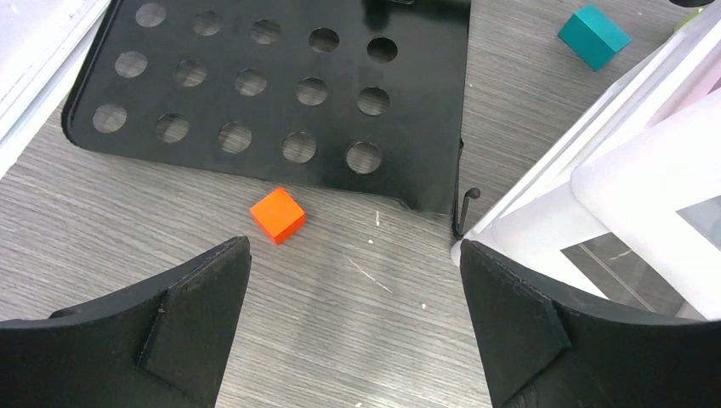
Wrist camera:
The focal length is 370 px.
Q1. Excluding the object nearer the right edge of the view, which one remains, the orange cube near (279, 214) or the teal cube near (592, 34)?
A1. the orange cube

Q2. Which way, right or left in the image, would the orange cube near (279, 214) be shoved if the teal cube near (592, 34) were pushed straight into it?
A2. left

